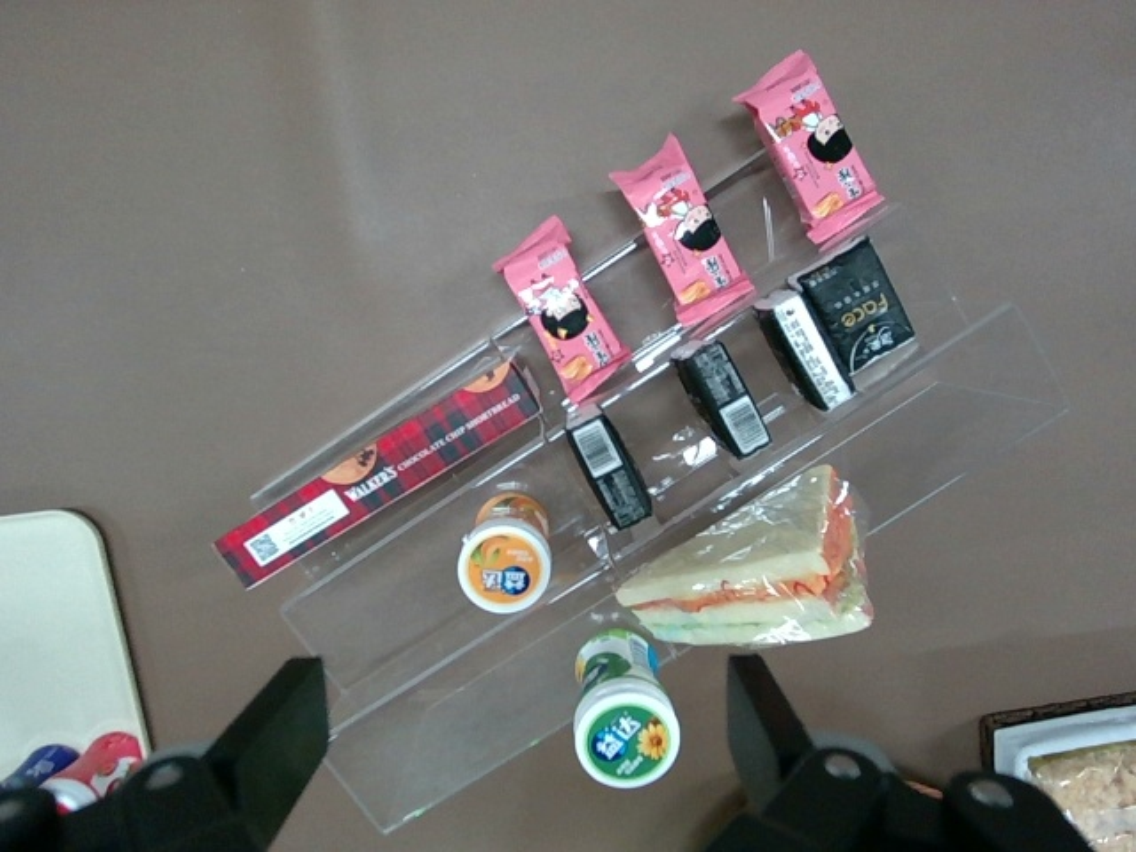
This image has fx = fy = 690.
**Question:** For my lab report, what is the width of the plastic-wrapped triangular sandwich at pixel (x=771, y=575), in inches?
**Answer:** about 3.0 inches

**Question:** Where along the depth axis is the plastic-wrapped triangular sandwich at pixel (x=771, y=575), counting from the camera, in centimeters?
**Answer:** about 33.3 centimeters

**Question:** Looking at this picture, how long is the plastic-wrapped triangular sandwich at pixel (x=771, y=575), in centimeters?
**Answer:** about 12.3 centimeters

